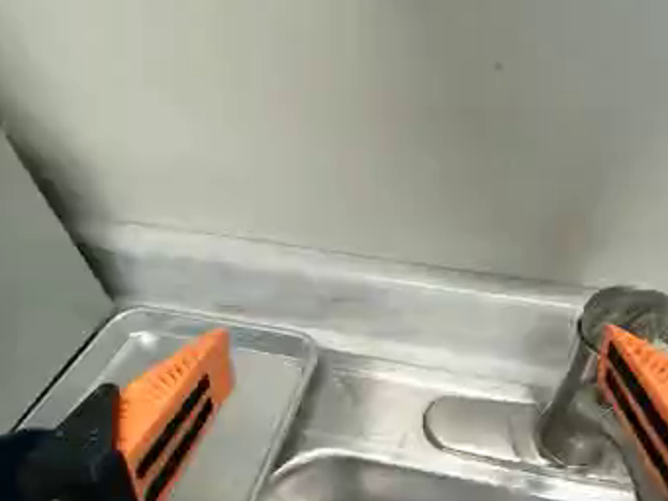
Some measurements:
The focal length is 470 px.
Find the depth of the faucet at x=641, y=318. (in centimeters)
26.8cm
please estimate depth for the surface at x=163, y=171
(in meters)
0.484m
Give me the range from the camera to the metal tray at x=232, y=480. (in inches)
16.8in
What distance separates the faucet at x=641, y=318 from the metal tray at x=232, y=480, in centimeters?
35.4cm
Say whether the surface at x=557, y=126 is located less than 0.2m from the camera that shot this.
no
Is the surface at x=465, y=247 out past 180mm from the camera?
yes
